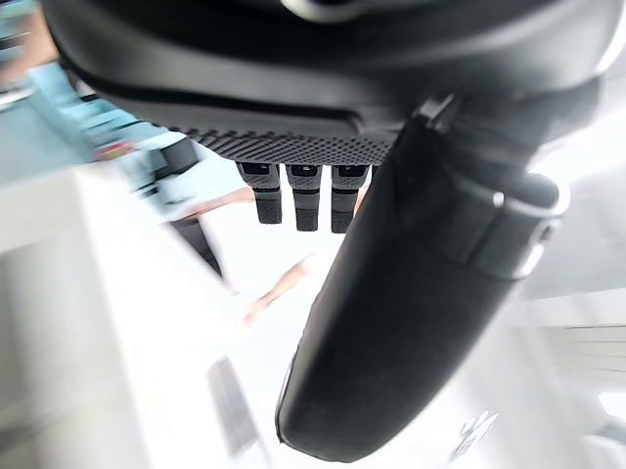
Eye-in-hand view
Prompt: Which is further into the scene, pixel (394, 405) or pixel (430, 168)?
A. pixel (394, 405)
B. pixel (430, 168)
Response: A.

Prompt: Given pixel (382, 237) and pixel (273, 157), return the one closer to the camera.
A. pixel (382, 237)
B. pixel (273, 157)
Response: A.

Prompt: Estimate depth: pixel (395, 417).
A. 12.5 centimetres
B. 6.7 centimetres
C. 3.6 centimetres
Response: B.

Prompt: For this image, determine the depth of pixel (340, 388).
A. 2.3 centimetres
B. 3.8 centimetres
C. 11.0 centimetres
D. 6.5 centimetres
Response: D.

